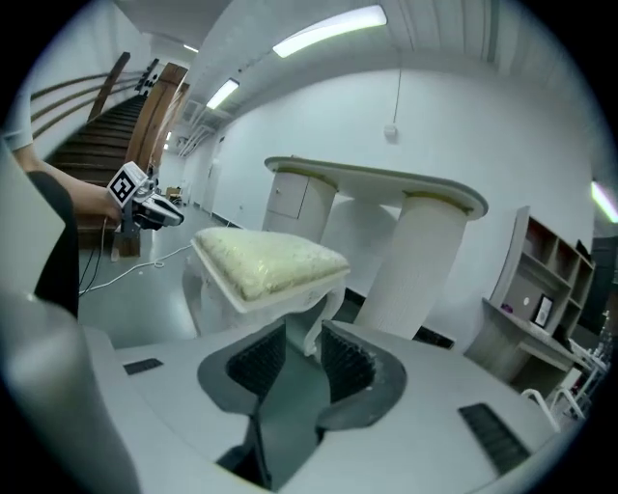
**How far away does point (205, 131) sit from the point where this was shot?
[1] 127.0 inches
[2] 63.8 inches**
1

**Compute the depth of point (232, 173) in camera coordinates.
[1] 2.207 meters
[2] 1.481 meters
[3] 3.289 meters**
1

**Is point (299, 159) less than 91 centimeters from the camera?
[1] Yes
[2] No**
1

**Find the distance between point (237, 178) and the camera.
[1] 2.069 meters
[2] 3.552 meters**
1

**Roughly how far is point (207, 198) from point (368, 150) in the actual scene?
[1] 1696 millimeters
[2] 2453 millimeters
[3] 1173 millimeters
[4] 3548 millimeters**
4

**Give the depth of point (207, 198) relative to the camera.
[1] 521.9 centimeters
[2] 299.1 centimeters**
2

